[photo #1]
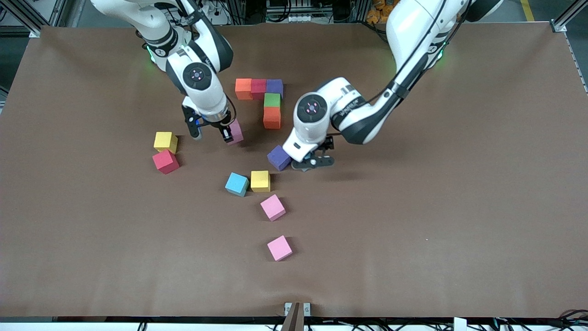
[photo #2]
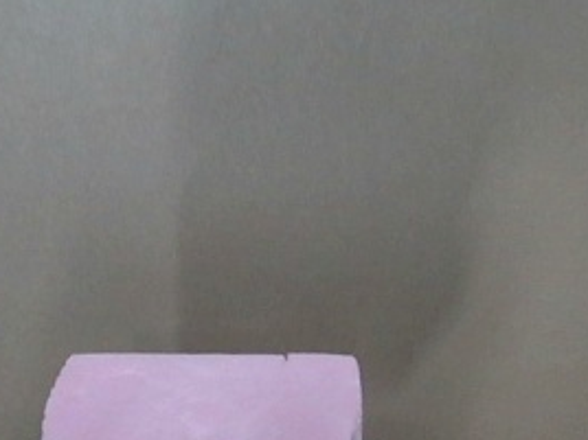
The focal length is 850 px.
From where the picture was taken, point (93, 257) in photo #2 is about 9.6 inches away.
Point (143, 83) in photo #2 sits 9.4 inches from the camera.
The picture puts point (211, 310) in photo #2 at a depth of 9.9 inches.
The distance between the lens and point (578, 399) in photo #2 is 10.6 inches.
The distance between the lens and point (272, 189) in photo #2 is 9.8 inches.
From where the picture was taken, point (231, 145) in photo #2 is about 9.6 inches away.
